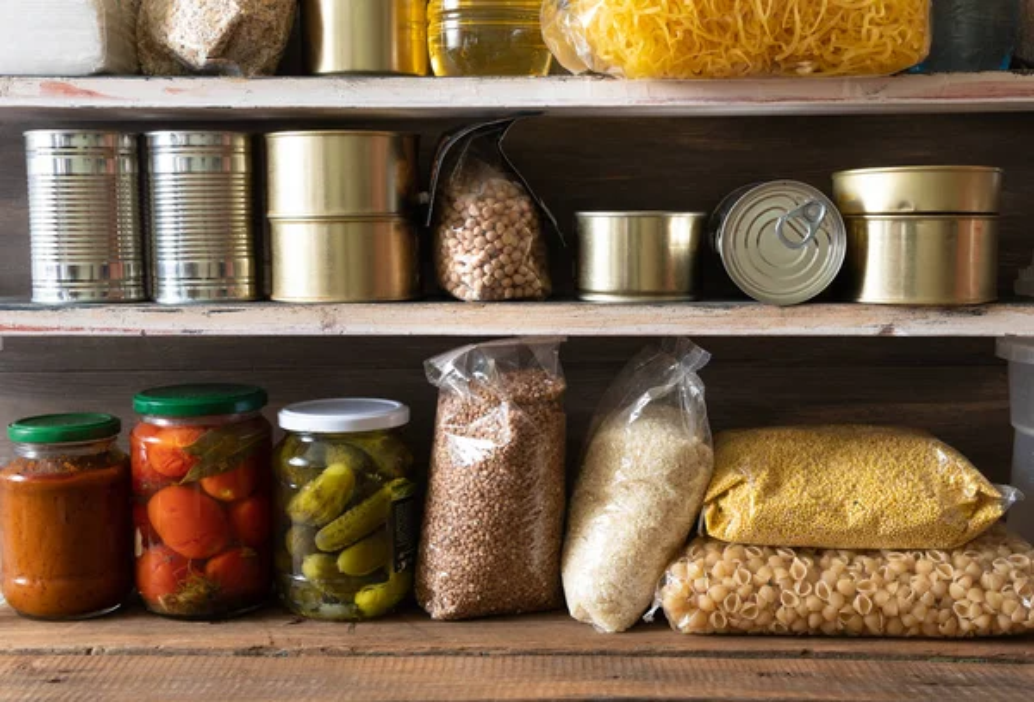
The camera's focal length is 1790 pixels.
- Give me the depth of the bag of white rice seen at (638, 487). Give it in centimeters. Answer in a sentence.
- The camera is 113.6 centimetres from the bag of white rice seen at (638, 487).
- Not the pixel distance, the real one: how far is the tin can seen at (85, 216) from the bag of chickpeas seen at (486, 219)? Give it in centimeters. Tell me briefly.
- About 25.6 centimetres.
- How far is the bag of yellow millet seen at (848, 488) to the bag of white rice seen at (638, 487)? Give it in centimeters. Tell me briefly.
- Roughly 13.2 centimetres in a straight line.
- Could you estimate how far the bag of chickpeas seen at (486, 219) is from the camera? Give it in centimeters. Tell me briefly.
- Estimated at 113.2 centimetres.
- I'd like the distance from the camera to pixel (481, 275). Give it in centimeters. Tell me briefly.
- Maybe 112.6 centimetres.
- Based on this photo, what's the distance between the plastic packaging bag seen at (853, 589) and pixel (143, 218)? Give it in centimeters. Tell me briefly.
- Best guess: 51.3 centimetres.
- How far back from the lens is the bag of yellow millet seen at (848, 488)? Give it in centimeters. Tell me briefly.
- Close to 112.8 centimetres.
